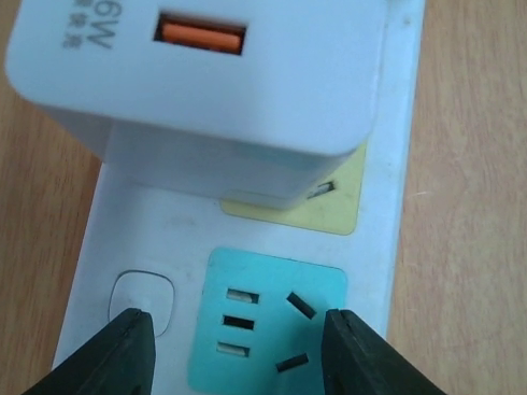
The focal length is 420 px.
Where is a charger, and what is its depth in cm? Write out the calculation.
Location: (212, 66)
Endpoints: (10, 35), (375, 96)
Size in the image = √((375 − 10)² + (96 − 35)²) = 370 px
True size ≈ 5.0 cm
Distance = focal length × true size ÷ size in the image = 420 × 5.0 ÷ 370 = 5.7 cm
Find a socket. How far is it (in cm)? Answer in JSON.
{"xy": [255, 354], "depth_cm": 9.8}
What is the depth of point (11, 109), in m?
0.143
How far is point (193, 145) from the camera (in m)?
0.061
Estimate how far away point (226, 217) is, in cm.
10.4
